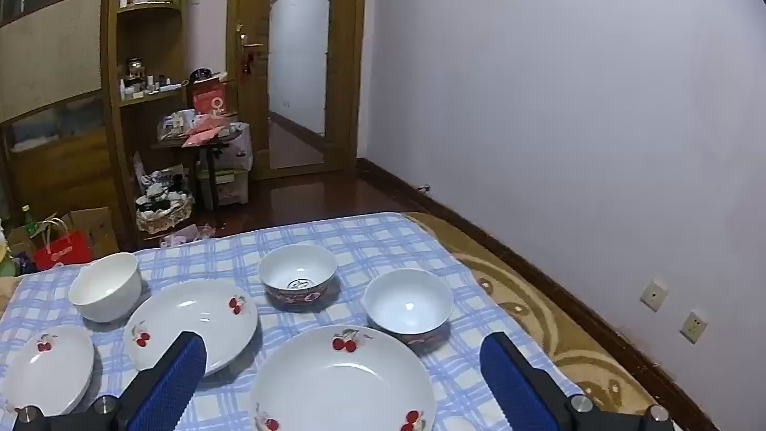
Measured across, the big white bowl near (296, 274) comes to 11.2 cm.
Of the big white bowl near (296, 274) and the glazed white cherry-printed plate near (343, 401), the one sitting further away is the big white bowl.
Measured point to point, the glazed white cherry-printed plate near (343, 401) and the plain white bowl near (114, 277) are 42.6 cm apart.
